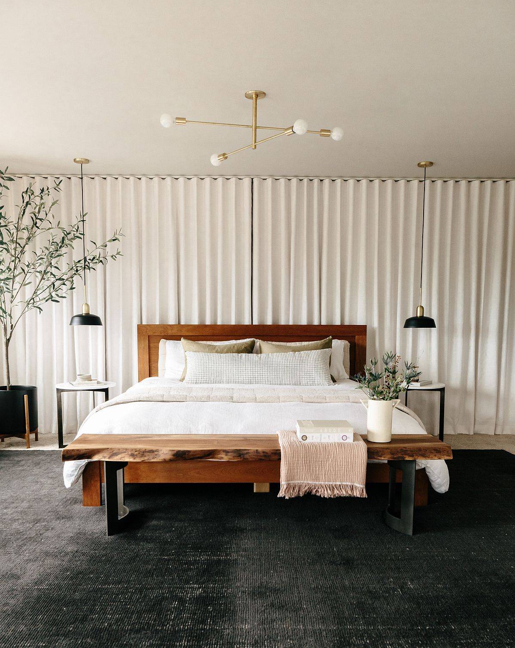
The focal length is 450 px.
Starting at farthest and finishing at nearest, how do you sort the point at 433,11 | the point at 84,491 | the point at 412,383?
the point at 412,383, the point at 84,491, the point at 433,11

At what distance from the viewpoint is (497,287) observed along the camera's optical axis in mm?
4559

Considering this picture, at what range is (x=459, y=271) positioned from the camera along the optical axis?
457cm

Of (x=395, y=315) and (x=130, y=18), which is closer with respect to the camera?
(x=130, y=18)

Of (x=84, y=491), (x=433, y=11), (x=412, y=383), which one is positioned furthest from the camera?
(x=412, y=383)

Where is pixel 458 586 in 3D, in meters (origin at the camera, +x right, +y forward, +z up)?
(0.87, 1.97, -1.14)

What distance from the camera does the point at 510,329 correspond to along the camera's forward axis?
15.1ft

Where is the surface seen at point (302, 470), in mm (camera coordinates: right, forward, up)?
(226, 2260, -730)

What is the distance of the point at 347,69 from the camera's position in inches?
96.7

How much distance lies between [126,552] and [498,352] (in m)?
3.96

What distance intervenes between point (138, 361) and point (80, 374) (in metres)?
0.57

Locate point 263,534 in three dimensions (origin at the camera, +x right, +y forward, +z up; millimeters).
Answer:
(31, 2424, -1125)

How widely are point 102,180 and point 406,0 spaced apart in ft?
11.2

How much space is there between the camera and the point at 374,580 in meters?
2.00

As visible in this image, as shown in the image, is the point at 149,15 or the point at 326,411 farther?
the point at 326,411

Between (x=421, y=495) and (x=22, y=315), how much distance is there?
3.82m

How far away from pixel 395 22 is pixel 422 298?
2981 mm

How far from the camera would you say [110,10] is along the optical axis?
197 cm

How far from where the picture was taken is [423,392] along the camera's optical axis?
460 cm

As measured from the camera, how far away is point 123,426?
2615 mm

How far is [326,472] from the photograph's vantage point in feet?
7.45

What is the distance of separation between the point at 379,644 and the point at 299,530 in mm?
869

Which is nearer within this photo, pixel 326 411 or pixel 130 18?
pixel 130 18
